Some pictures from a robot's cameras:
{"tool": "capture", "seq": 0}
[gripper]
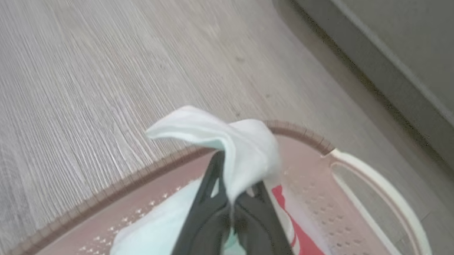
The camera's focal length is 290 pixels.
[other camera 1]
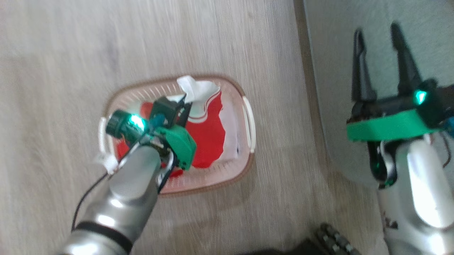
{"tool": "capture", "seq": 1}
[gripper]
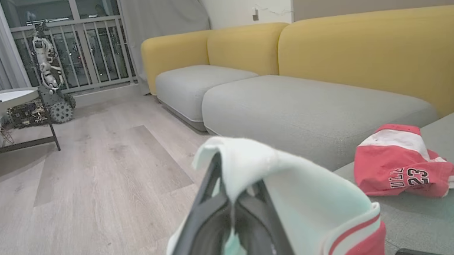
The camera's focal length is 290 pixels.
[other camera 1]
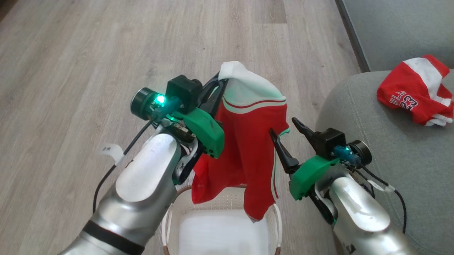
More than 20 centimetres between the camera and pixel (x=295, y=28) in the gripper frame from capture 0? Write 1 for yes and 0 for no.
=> 1
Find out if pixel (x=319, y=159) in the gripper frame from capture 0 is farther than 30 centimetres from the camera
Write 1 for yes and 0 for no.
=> 0
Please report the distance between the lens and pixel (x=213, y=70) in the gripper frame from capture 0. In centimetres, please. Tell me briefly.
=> Somewhere near 44.0 centimetres.
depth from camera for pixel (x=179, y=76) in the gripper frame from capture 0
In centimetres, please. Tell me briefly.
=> Looks like 42.8 centimetres.
